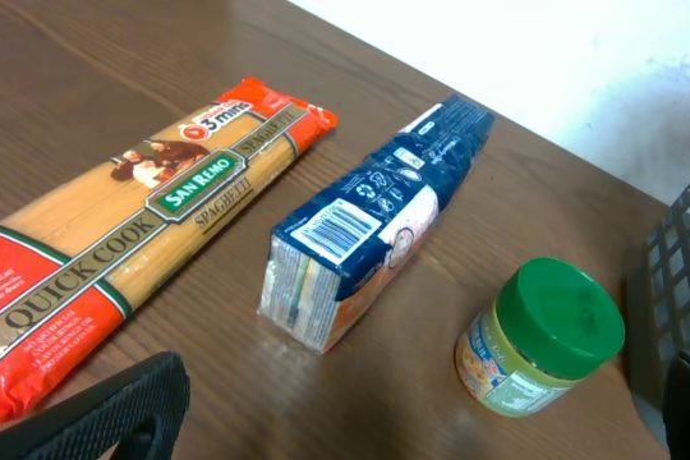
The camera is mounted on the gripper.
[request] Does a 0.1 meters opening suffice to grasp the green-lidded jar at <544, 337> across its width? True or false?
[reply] true
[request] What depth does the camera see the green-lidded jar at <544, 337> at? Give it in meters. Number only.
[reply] 0.21
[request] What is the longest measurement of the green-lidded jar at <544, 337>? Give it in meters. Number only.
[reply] 0.10
